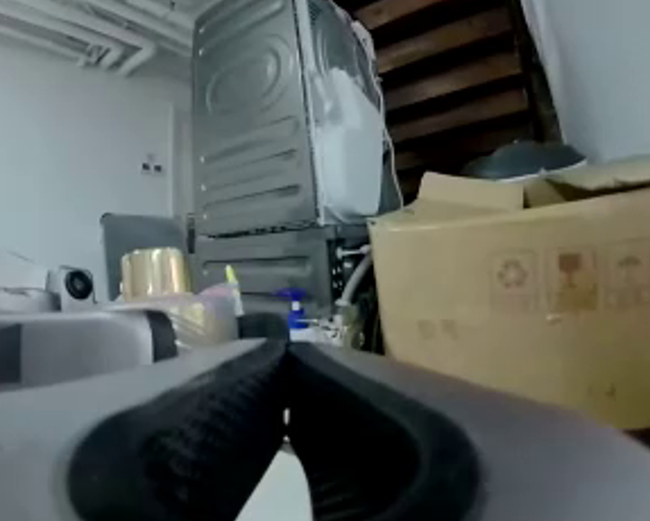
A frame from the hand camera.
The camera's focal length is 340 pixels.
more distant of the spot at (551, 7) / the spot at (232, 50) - the spot at (551, 7)
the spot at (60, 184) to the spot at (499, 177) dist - 240.8 centimetres
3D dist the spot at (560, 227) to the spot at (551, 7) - 155.1 centimetres
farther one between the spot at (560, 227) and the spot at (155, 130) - the spot at (155, 130)
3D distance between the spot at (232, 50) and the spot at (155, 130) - 185.8 centimetres
